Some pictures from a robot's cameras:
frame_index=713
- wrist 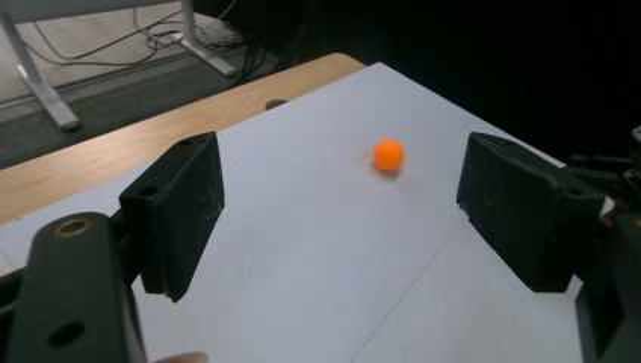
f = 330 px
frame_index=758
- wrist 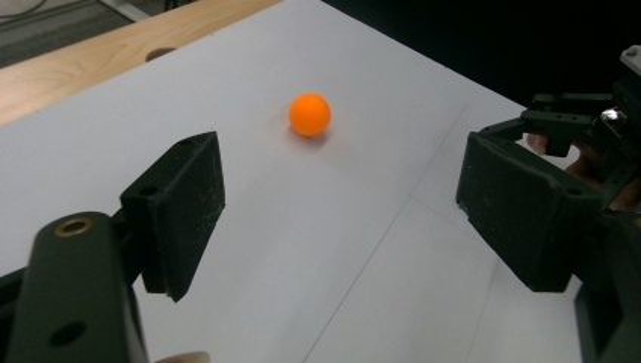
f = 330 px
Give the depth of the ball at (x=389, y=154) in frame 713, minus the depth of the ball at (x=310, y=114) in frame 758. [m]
0.112 m
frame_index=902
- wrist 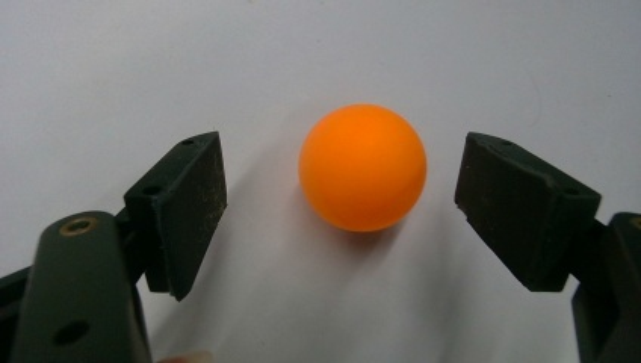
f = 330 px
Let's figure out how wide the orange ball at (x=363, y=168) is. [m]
0.038 m
